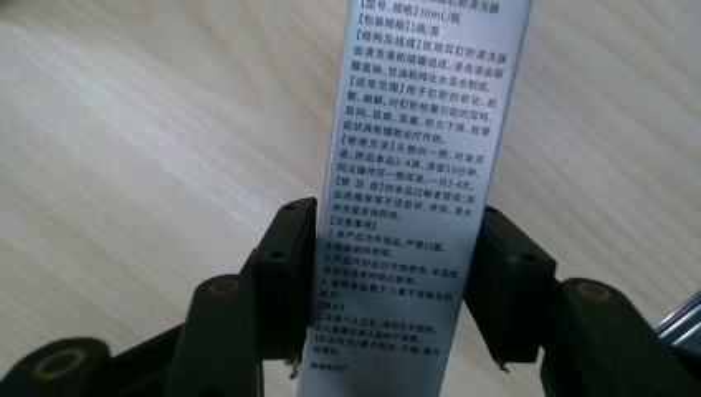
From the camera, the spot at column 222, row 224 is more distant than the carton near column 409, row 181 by 9.1 cm.
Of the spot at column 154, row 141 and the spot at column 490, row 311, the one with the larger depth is the spot at column 154, row 141.
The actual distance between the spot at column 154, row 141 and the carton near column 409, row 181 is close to 13.3 cm.
